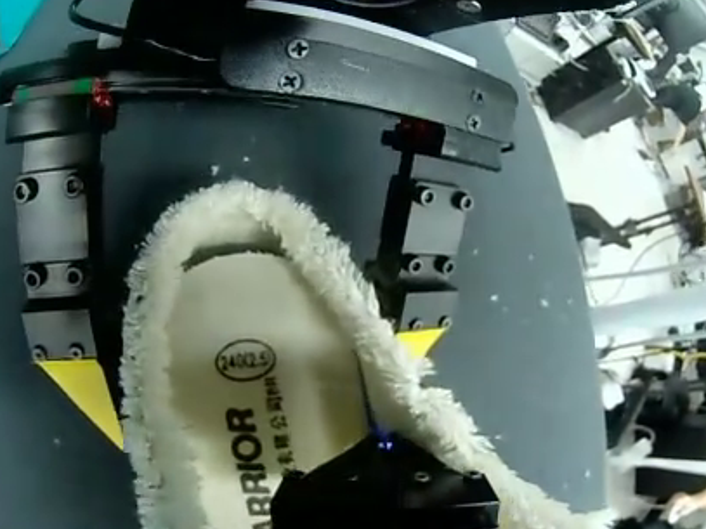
**Question:** Taking depth into account, what's the distance between point 694,311 and the insole at 252,413? Roughly is fine.
**Answer:** Approximately 986 mm

**Question:** What is the depth value of the insole at 252,413? Roughly is fine.
**Answer:** Approximately 94 mm

**Question:** Which is farther out, point 373,339 or point 694,311?
**Answer:** Point 694,311

